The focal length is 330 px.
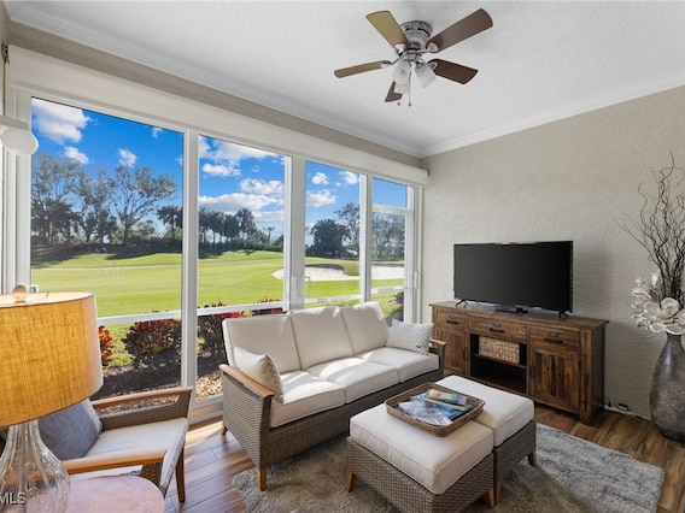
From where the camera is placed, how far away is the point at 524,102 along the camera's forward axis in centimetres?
332

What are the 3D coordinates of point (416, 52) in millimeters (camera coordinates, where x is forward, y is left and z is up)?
(2204, -482, 1343)

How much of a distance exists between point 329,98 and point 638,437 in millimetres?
3832

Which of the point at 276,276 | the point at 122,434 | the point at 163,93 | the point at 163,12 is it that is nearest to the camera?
the point at 122,434

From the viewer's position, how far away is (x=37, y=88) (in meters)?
2.02

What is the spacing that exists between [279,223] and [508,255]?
2.39m

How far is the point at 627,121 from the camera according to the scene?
3111 mm

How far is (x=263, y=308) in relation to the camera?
325 cm

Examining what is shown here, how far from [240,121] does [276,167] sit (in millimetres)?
580

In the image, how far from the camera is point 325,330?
2996mm

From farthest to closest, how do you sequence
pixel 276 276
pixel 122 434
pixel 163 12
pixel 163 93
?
pixel 276 276 → pixel 163 93 → pixel 163 12 → pixel 122 434

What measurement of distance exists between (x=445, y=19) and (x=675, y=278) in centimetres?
260

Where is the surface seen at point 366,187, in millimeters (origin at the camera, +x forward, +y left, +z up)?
(4156, -283, 865)

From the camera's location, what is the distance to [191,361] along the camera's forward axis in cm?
275

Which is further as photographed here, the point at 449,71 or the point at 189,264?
the point at 189,264

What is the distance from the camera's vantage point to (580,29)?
2235 mm

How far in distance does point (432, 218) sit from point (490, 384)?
2202 millimetres

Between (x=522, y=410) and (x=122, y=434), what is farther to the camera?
(x=522, y=410)

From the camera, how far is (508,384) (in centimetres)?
347

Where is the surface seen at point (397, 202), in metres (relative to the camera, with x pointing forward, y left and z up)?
(4.58, -0.74, 0.74)

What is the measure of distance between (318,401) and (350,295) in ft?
6.26

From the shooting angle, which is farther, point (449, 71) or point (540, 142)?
point (540, 142)

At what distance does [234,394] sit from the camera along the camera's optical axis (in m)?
2.25
